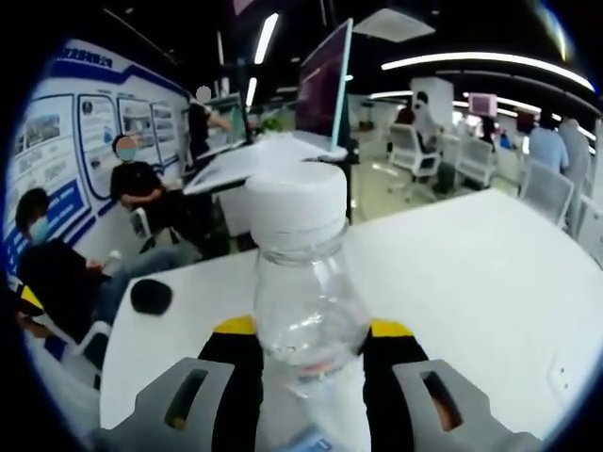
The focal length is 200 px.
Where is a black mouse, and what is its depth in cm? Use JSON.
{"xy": [149, 294], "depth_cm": 22.9}
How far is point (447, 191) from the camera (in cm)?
212.6
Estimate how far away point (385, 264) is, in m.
0.290
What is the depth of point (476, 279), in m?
0.227
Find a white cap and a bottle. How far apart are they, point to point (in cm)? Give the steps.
White cap: at (296, 200), depth ≈ 5.4 cm
Bottle: at (313, 322), depth ≈ 6.9 cm
Offset across the image ≈ 4.3 cm
Depth offset = 6.9 − 5.4 = 1.5 cm
Distance = √(offset across the image² + depth offset²) = √(4.3² + 1.5²) = 4.6 cm
